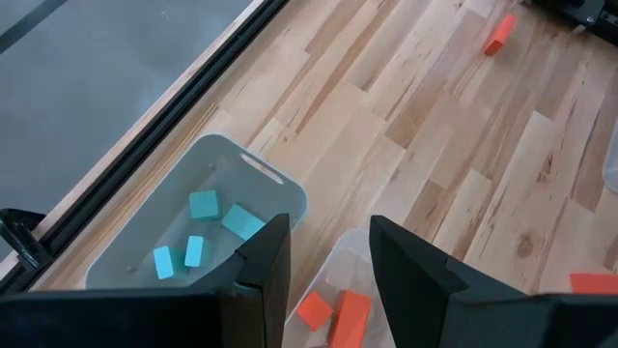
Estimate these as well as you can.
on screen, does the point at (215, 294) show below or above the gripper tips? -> below
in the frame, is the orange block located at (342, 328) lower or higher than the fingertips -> lower
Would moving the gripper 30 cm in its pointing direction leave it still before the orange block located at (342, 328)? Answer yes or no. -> no
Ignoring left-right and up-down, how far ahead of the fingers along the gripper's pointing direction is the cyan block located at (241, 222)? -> roughly 23.2 cm
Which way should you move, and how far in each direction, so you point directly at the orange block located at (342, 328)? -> right: 2.2 cm; down: 20.6 cm
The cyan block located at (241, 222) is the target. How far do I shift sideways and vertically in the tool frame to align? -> left: 9.3 cm; down: 12.2 cm
